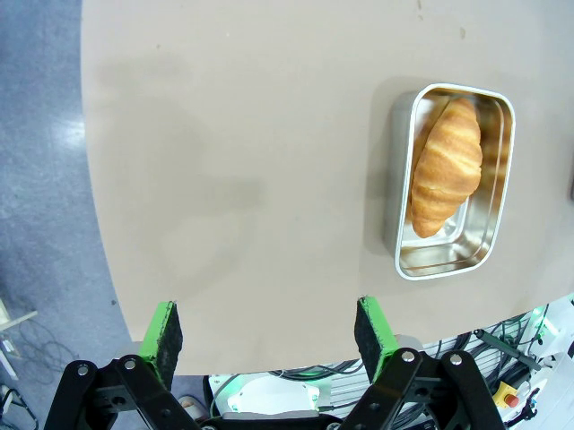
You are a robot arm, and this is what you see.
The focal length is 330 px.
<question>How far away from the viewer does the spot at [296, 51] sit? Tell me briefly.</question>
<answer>In this image, the depth of the spot at [296, 51] is roughly 26.0 cm.</answer>
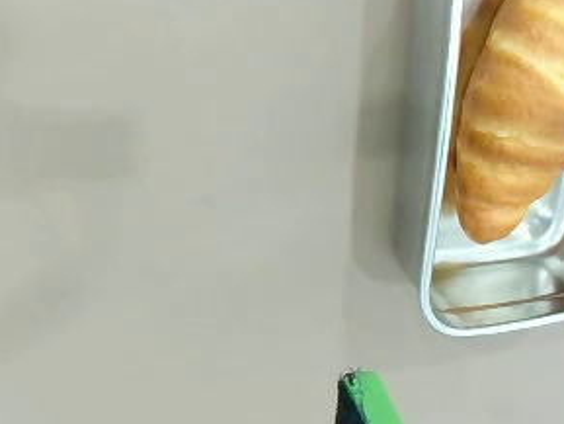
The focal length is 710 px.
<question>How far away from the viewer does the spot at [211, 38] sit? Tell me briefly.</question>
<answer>In this image, the depth of the spot at [211, 38] is roughly 29.0 cm.</answer>
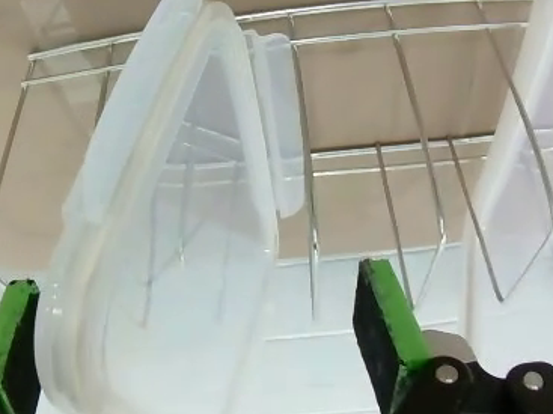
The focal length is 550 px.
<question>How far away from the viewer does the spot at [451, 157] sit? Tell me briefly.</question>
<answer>In this image, the depth of the spot at [451, 157] is roughly 28.1 cm.</answer>
